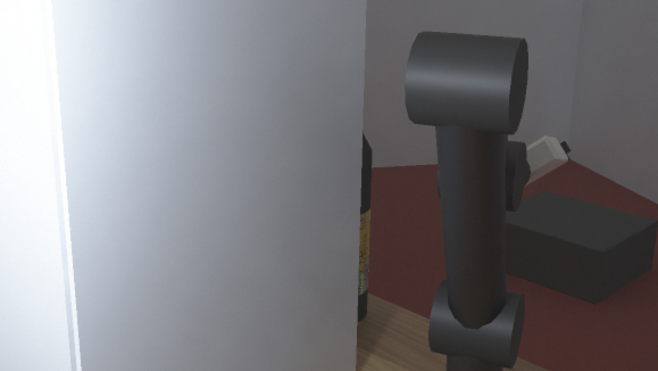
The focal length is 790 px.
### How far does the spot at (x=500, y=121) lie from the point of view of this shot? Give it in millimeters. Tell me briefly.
Roughly 600 millimeters.

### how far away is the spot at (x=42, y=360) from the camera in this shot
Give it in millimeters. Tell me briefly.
The depth is 503 millimeters.

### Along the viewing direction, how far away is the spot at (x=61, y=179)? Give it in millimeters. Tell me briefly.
Roughly 461 millimeters from the viewpoint.

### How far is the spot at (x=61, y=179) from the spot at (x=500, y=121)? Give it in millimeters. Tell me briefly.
320 millimeters

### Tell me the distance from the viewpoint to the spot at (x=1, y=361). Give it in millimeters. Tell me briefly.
Estimated at 521 millimeters.

